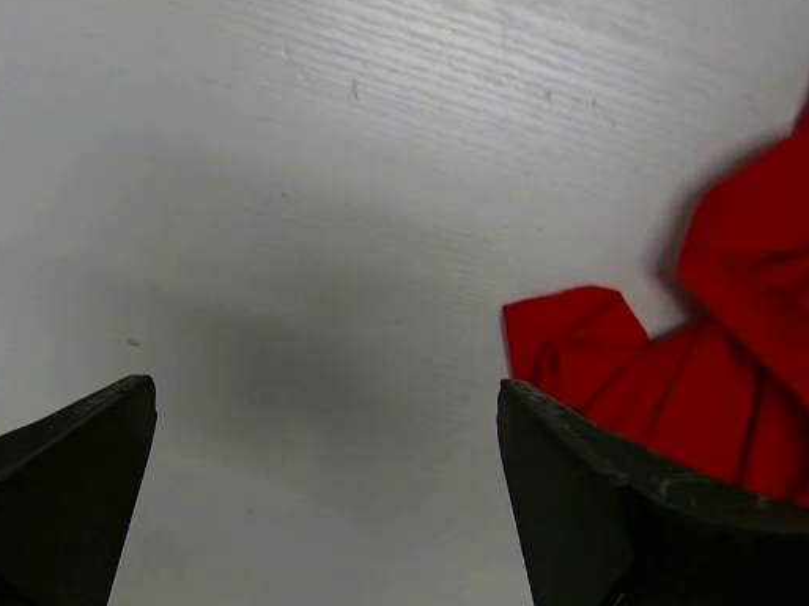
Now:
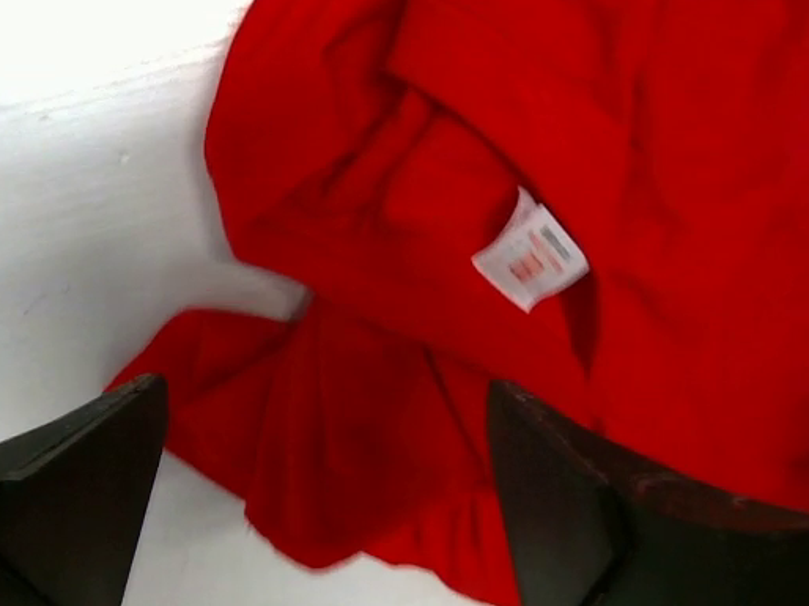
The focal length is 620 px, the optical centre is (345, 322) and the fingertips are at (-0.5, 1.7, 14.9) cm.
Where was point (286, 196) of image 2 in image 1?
[723, 255]
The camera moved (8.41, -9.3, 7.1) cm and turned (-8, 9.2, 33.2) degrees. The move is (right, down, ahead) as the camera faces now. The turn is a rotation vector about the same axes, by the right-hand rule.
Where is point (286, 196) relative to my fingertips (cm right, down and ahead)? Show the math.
In image 1: (723, 255)
Lens distortion: small
Corrected for the turn = (723, 255) rotated by (8, -9.2, -33.2) degrees = (499, 12)
Shift in x = 499 - 286 = 213 px
Pixels from centre = 499 - 345 = 154 px
Depth = (focal length · move right - pixels from centre · move ahead) / shift = (620 · 8.41 - 154 · 7.1) / 213 = (5214.2 - 1093.4) / 213 = 4120.8 / 213 = 19.3 cm
Right of the camera = (x - centre x) · depth / focal length = (286 - 345) · 19.3 / 620 = -1.8 cm
Down from the camera = (y - centre y) · depth / focal length = (196 - 322) · 19.3 / 620 = -3.9 cm
Offset = (right, down, depth) - fingertips = (-1.8, -3.9, 19.3) - (-0.5, 1.7, 14.9) = (-1.3, -5.6, 4.4) cm
If I closed now, would that point be between the fingertips? no
